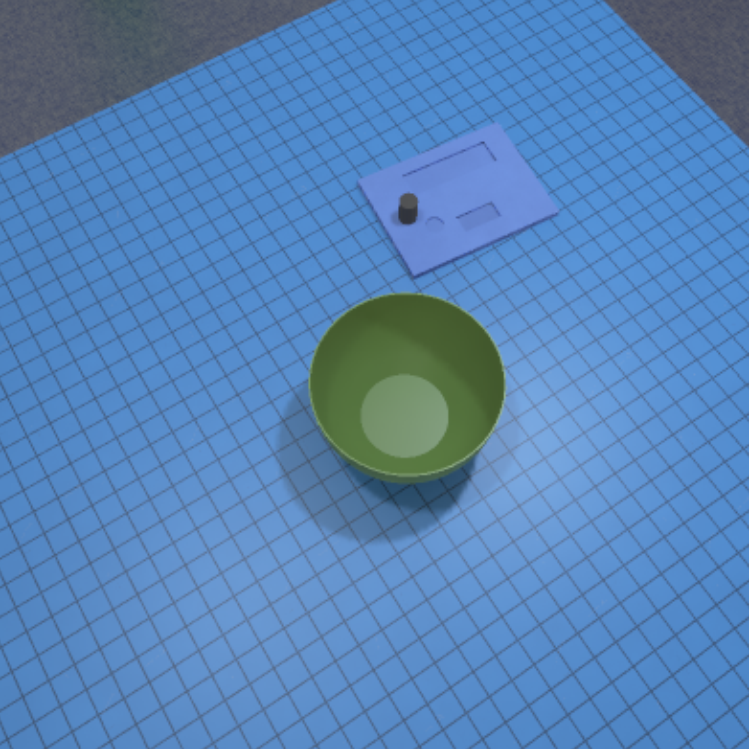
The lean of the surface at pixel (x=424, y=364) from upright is 46 deg.
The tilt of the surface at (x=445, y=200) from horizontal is 0 deg.
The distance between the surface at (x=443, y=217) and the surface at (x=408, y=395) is 214 millimetres.
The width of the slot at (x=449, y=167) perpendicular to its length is 31 millimetres.
